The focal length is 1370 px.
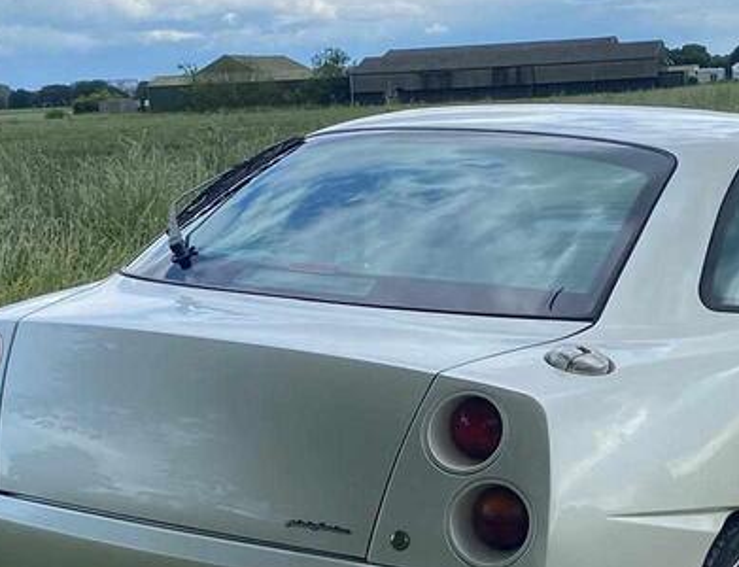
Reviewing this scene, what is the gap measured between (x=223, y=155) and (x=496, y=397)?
38.1 ft

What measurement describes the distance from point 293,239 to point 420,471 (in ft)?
3.74

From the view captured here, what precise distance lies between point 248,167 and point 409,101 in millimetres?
31624

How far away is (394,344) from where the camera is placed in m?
2.81

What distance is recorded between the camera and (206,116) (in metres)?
33.2

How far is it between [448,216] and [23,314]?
3.51 feet

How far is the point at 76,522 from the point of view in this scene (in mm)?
2862

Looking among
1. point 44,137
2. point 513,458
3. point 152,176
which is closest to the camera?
point 513,458

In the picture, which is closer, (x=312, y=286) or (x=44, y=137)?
(x=312, y=286)

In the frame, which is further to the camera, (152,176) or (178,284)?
(152,176)

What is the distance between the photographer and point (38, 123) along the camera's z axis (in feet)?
122

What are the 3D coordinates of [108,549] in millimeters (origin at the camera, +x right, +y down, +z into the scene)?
(-536, 546, 2807)

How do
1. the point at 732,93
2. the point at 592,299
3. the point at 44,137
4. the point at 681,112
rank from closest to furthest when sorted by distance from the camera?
the point at 592,299 < the point at 681,112 < the point at 44,137 < the point at 732,93

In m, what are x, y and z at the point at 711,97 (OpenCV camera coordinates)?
(8.40, -4.57, 34.02)

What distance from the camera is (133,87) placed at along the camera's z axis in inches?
1848

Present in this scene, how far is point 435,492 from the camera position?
257cm

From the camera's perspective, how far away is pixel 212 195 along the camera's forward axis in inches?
160

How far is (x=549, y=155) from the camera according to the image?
3655 millimetres

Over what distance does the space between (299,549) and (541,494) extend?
0.49 meters

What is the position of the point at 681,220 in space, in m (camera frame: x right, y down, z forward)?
(0.75, -0.15, 3.33)

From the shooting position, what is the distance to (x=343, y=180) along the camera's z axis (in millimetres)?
3782

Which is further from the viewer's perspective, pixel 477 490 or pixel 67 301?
pixel 67 301

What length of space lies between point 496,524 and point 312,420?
0.41m
